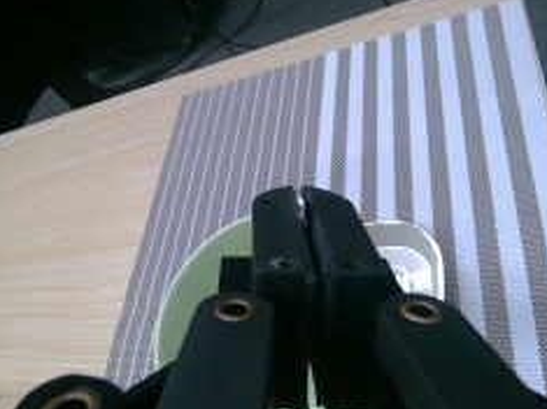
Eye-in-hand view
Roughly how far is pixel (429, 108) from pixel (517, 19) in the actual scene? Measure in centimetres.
Approx. 9.2 centimetres
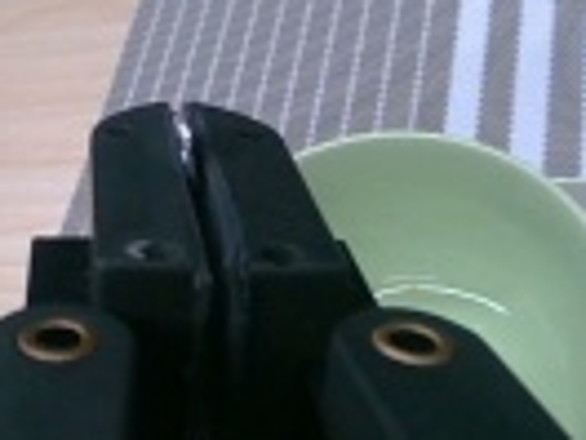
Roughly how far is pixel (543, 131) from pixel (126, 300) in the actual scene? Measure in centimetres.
Approx. 29.7 centimetres
